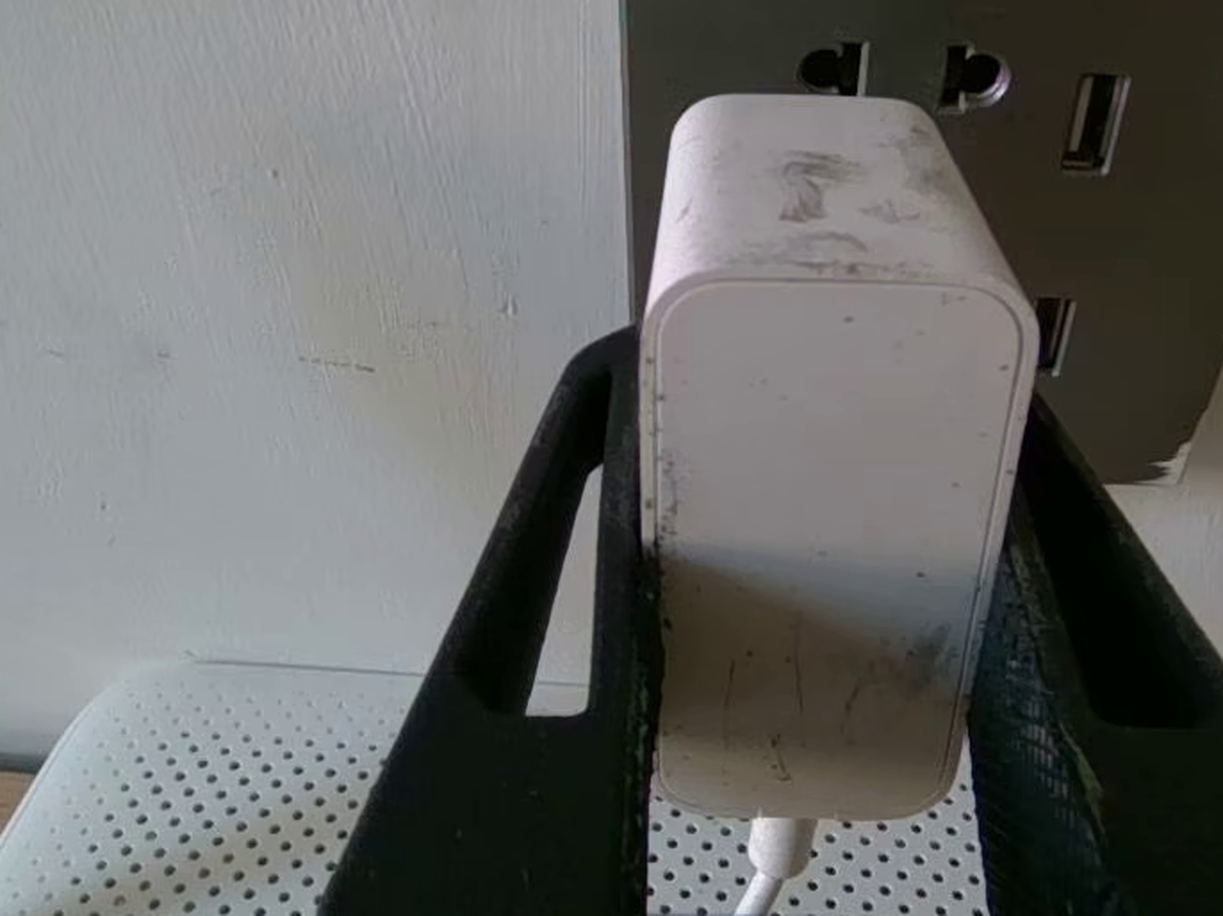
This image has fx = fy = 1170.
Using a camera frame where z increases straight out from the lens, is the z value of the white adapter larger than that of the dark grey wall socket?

No

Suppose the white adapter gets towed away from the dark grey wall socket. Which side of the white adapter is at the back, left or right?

Right

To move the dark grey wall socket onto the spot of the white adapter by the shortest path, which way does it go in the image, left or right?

Left

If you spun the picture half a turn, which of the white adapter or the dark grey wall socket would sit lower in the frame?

The dark grey wall socket

